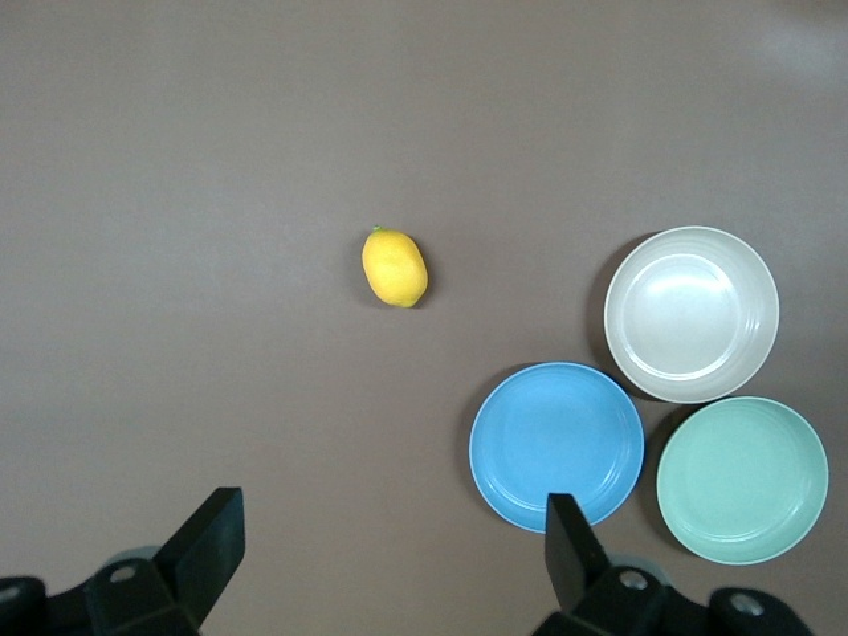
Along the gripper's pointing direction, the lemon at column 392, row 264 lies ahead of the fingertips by 14.5 inches.
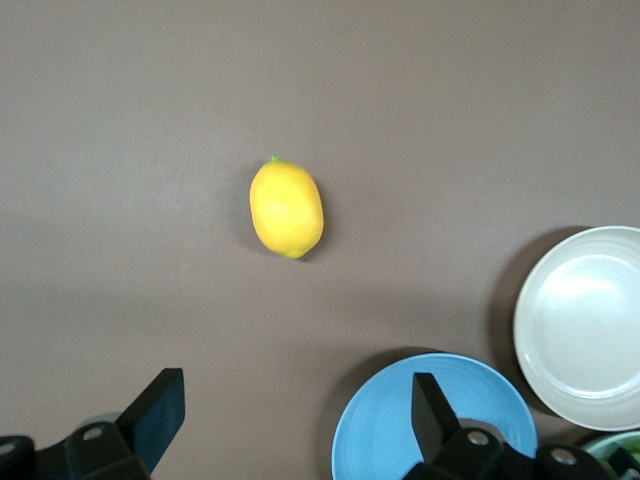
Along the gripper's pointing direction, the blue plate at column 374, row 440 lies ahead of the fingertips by 8.0 inches.
